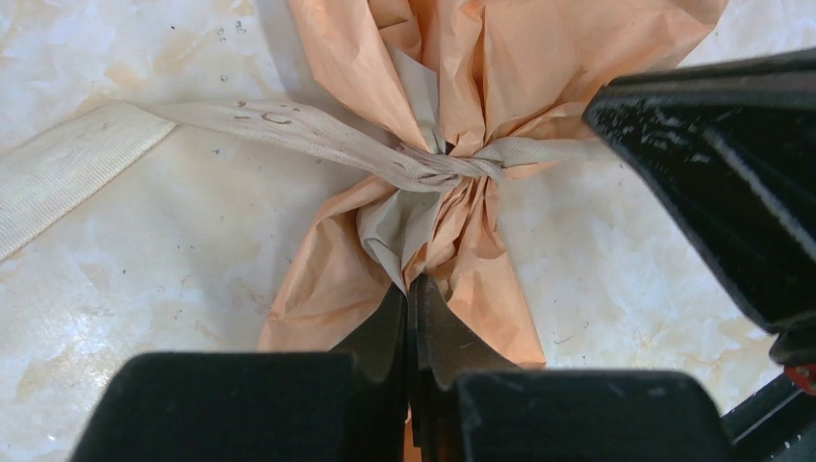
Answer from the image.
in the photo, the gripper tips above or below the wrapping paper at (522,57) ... below
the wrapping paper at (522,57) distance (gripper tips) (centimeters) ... 8.3
